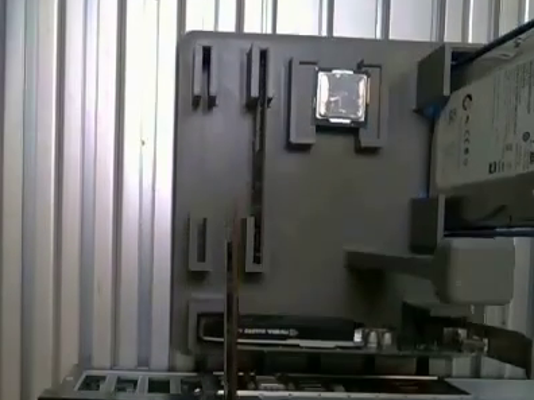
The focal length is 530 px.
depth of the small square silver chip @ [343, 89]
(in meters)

0.342 m

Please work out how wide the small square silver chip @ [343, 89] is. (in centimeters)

3.4 cm

